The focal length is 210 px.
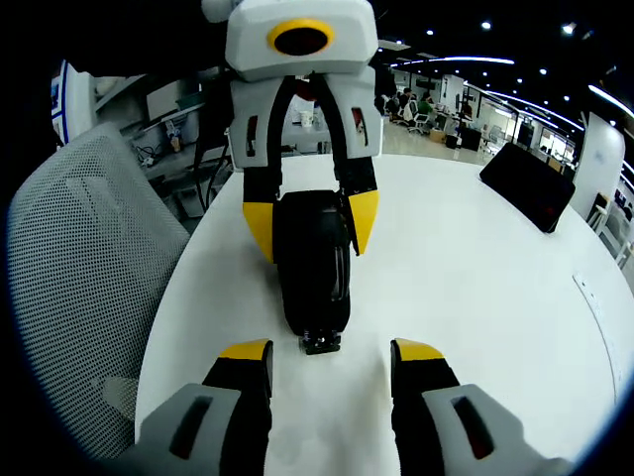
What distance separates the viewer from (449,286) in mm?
173

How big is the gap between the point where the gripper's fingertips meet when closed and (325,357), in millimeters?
18

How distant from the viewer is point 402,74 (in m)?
4.039

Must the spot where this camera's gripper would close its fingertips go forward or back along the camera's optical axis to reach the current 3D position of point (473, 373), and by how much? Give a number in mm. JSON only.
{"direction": "back", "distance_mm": 18}

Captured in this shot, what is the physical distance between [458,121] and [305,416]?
5400 millimetres

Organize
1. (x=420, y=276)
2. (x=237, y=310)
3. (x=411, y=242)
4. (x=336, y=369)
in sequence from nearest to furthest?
1. (x=336, y=369)
2. (x=237, y=310)
3. (x=420, y=276)
4. (x=411, y=242)

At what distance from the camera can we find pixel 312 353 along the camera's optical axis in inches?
5.00

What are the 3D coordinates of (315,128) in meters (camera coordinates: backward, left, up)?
(-0.907, 0.046, 0.556)

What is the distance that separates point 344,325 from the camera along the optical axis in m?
0.131

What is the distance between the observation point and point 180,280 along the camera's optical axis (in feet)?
0.594

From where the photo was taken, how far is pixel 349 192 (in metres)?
0.131

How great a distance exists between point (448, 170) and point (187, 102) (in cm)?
153.3

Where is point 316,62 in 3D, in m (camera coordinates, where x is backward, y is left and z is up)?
(-0.083, 0.005, 0.099)

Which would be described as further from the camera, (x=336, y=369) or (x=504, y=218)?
(x=504, y=218)

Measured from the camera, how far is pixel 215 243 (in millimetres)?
225

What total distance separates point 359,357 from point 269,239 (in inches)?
4.01

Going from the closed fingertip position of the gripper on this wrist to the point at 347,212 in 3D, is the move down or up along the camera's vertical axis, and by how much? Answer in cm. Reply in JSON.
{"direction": "up", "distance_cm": 8.2}

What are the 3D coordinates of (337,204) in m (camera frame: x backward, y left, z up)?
(-0.129, -0.008, 0.024)

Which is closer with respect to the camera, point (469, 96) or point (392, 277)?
point (392, 277)

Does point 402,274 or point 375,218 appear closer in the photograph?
point 402,274

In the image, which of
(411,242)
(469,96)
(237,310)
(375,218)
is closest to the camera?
(237,310)

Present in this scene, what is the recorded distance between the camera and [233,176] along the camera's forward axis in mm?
384

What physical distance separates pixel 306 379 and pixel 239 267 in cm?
12.6

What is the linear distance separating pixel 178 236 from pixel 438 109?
18.396 feet

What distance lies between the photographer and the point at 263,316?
155 mm

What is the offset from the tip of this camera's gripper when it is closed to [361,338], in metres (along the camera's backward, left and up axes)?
(-0.016, -0.022, -0.008)

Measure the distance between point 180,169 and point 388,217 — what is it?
111.3cm
